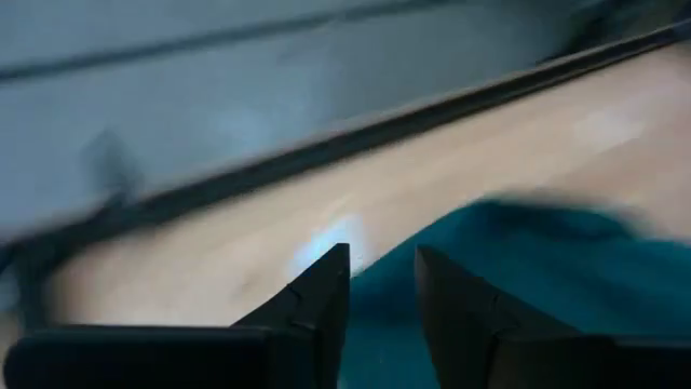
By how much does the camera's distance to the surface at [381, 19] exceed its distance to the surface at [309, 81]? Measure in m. 0.307m.
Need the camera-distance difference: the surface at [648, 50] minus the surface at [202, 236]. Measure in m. Roughly 0.273m.
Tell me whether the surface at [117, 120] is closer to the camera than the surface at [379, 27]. Yes.
